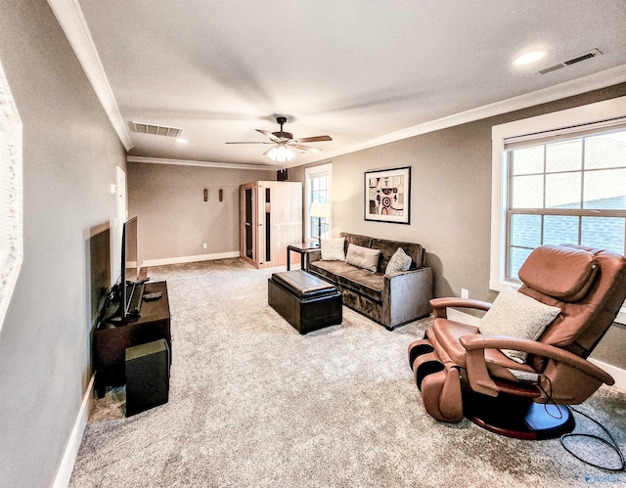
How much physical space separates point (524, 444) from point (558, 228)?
196 centimetres

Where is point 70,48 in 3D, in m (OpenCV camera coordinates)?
(-1.47, -1.19, 1.80)

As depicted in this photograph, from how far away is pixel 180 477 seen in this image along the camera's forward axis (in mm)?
1538

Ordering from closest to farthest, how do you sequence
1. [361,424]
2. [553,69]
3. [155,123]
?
[361,424]
[553,69]
[155,123]

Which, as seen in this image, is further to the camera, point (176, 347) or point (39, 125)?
point (176, 347)

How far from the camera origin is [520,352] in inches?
77.4

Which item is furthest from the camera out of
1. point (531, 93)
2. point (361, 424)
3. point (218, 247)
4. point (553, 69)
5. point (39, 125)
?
point (218, 247)

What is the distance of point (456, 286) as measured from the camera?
3586 millimetres

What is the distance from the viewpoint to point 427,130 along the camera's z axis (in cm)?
382

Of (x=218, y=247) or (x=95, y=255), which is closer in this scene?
(x=95, y=255)

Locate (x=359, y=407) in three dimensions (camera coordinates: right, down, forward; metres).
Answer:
(0.33, 1.15, 2.08)

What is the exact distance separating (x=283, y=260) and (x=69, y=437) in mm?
5155

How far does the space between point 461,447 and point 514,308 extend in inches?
38.5

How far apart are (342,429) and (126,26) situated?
280cm

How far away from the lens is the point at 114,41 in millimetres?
1937

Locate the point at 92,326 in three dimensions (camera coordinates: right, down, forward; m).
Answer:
(-1.65, 0.61, 2.22)

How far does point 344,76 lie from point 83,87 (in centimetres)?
193

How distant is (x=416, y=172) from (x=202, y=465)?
3829mm

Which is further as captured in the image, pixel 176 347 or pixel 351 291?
pixel 351 291

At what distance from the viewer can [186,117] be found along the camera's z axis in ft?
11.5

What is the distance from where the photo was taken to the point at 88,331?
2096mm

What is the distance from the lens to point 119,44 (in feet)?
6.47

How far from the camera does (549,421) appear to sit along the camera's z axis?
1.92 metres
